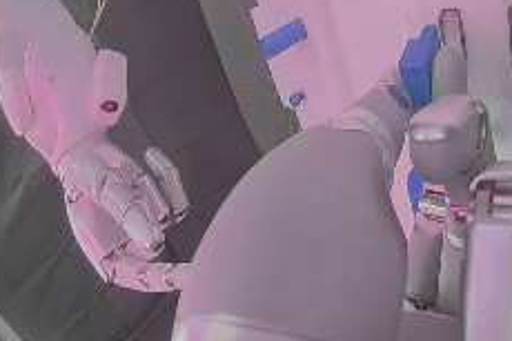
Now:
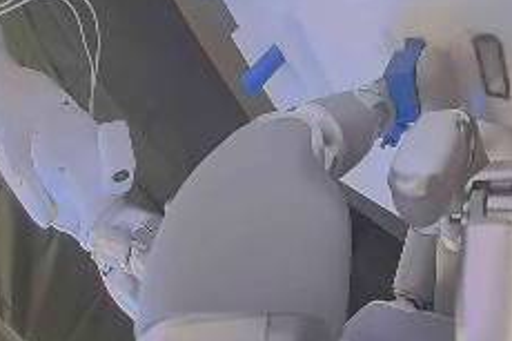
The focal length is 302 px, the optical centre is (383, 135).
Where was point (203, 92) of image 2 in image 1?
[198, 83]
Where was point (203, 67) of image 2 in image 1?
[202, 59]
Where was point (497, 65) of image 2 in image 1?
out of view
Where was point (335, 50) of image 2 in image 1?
[361, 27]
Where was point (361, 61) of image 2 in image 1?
[388, 37]
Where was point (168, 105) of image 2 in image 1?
[160, 86]
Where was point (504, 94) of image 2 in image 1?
out of view
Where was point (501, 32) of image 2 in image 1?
out of view
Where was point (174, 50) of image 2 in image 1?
[177, 33]
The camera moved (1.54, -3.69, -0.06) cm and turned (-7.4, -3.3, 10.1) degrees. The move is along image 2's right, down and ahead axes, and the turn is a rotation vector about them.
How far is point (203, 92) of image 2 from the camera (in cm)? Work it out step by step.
Match in image 1: (198, 83)
Lens distortion: too large to triangulate
Depth ≈ 102.4 cm
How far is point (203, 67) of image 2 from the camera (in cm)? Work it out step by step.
Match in image 1: (202, 59)
Lens distortion: too large to triangulate
Depth ≈ 100.2 cm
